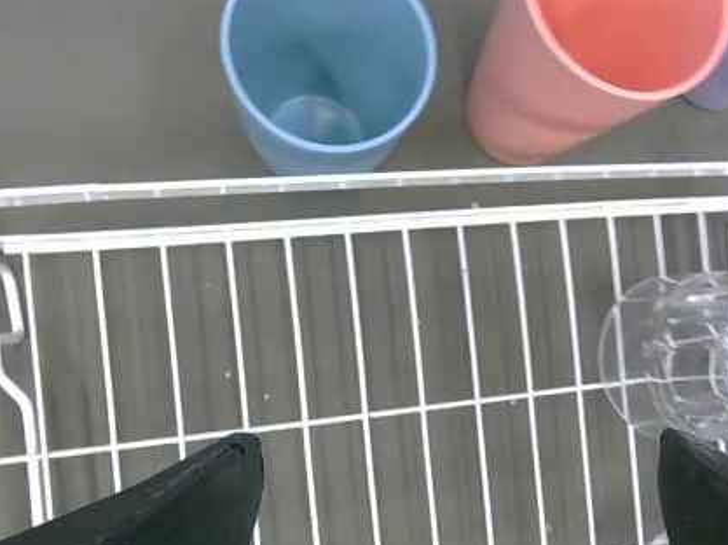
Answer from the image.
Q: From the viewpoint of someone looking back toward the camera, is the blue cup at (325,37) left of the pink cup at (608,28)?
A: no
Q: From the camera's view, which way should the pink cup at (608,28) be slid if it is meant to get closer to the blue cup at (325,37) sideways: right or left?
A: left
